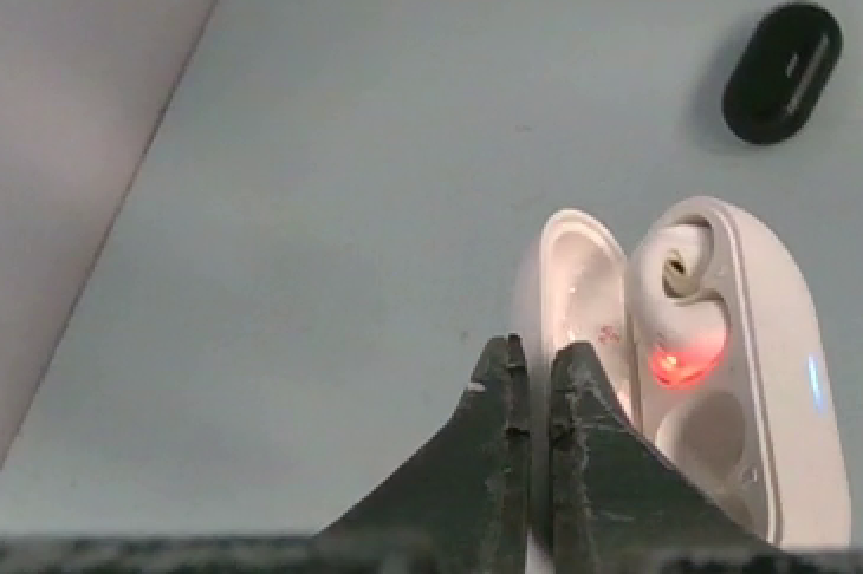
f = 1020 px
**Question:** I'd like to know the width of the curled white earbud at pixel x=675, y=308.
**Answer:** 13 mm.

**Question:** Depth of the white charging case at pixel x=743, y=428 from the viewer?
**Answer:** 145 mm.

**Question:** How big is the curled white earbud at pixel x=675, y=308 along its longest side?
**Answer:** 26 mm.

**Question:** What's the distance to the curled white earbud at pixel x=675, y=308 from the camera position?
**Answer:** 155 mm.

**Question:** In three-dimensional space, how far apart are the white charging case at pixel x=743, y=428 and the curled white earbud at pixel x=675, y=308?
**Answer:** 21 mm.

